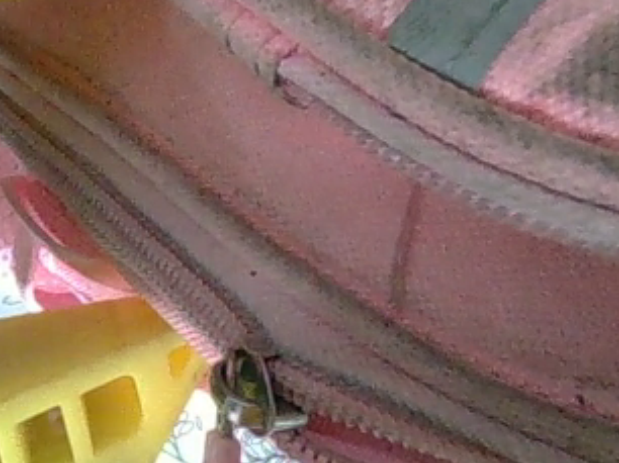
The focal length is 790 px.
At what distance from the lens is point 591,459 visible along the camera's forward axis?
0.076 meters

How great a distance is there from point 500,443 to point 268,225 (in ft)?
0.123

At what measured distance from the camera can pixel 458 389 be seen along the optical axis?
84mm

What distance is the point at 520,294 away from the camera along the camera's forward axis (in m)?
0.079

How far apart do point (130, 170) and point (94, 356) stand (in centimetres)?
3.1

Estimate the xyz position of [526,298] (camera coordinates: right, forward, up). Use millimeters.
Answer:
(21, 79, -7)

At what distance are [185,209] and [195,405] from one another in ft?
0.341

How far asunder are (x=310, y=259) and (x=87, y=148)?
0.127 ft

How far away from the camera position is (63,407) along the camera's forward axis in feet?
0.376

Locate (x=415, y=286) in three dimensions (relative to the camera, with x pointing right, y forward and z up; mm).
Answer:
(11, 85, -6)

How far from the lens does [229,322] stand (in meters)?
0.099

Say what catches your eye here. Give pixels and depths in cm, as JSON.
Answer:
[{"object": "metal slider", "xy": [245, 393], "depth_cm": 9.2}]

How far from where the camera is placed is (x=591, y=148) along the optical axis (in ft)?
0.222

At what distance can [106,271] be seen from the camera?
0.117 metres

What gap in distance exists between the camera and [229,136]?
0.337 feet

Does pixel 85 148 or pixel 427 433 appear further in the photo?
pixel 85 148
